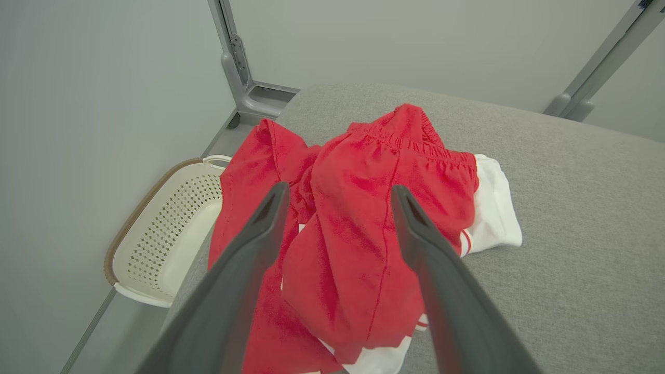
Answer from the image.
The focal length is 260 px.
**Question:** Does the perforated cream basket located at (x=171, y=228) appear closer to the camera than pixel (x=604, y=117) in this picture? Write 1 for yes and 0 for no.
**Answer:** 1

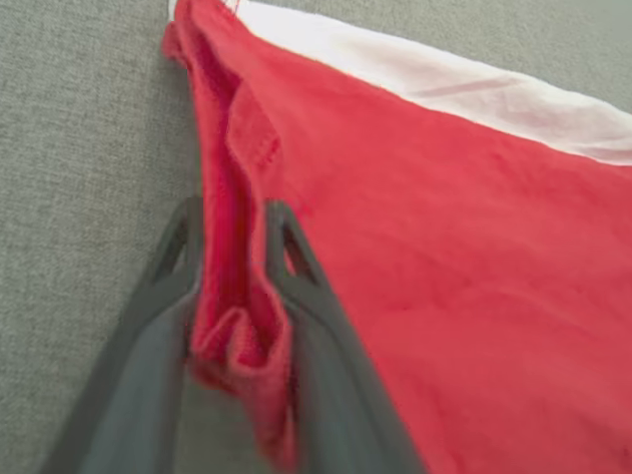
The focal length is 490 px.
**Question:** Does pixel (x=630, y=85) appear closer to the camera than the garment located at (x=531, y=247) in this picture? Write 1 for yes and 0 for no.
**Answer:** 0

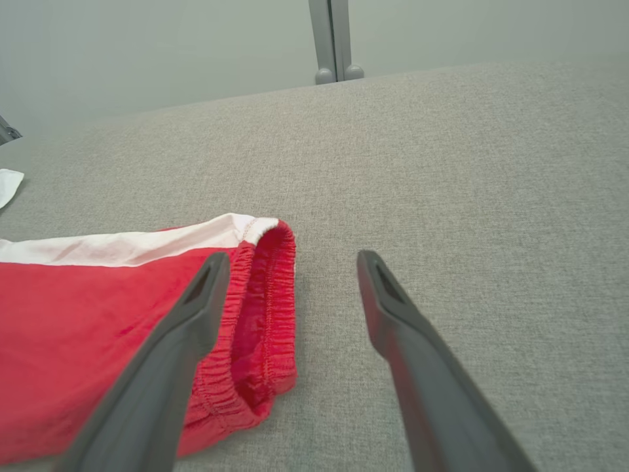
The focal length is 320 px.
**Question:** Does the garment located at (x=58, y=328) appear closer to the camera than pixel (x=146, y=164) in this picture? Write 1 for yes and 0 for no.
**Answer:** 1

